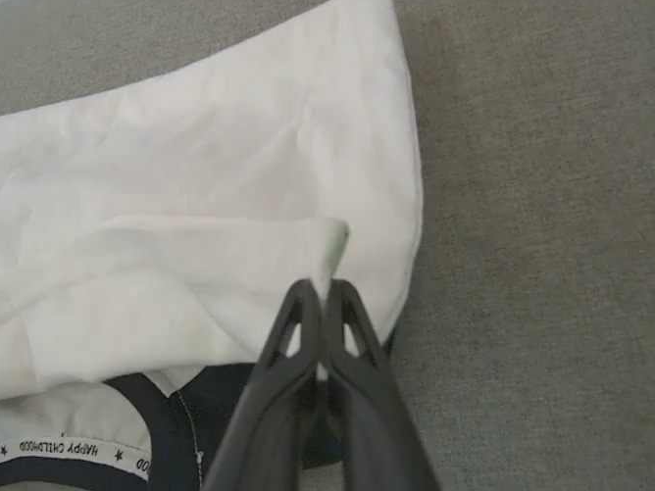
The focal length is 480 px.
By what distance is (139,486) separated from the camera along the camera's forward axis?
207mm

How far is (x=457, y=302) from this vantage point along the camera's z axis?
0.607ft

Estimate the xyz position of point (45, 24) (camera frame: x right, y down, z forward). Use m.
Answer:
(-0.230, -0.180, 0.380)

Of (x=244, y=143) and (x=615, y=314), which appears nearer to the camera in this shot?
(x=615, y=314)

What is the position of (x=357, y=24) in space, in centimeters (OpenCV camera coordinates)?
(1.2, -9.3, 19.9)

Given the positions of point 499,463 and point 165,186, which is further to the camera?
point 165,186

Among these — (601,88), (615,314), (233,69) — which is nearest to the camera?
(615,314)

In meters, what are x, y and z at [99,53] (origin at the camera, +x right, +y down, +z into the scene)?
(-0.155, -0.131, 0.320)

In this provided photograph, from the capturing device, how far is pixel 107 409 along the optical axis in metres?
0.223

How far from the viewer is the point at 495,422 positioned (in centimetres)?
17.1

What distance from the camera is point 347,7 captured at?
0.206 m

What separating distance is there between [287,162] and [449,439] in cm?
12.0

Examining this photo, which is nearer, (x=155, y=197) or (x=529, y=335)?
(x=529, y=335)

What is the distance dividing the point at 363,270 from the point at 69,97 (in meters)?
0.258

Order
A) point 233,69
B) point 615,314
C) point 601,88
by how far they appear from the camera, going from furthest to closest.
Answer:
point 233,69, point 601,88, point 615,314

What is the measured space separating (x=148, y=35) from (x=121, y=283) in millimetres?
193

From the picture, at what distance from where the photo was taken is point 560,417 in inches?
6.49

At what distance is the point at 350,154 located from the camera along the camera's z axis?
17.9cm

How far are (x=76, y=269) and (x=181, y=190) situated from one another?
0.056 meters

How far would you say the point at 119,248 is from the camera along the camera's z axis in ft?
0.636

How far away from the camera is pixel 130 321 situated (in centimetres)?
19.1

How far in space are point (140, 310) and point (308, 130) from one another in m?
0.097

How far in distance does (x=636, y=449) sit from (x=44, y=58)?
41.8 centimetres
